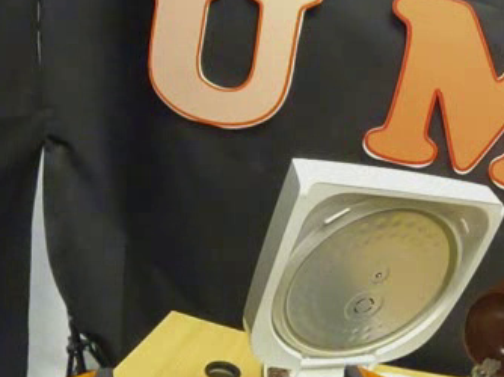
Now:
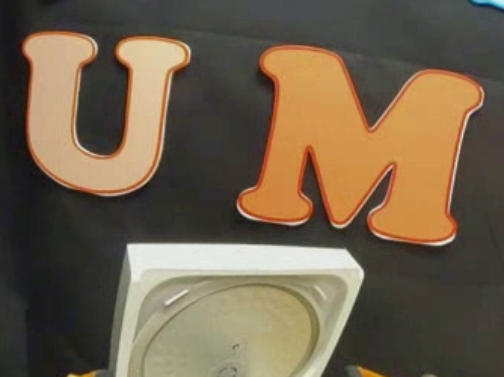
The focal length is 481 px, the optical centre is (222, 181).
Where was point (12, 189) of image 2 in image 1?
[126, 122]
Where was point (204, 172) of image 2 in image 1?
[331, 110]
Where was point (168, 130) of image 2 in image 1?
[297, 66]
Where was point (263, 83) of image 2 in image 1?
[395, 26]
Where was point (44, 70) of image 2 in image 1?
[170, 3]
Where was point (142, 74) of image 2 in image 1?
[273, 10]
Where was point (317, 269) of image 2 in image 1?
[466, 199]
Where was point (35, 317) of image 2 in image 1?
[136, 253]
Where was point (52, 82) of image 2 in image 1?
[178, 15]
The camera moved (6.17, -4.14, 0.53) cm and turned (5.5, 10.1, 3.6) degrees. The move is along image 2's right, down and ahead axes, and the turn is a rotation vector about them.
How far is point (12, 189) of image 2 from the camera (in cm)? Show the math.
In image 1: (126, 122)
Lens distortion: too large to triangulate
Depth by eye ≈ 84.6 cm
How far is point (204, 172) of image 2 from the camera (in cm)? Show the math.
In image 1: (331, 110)
Lens distortion: too large to triangulate
Depth by eye ≈ 73.7 cm
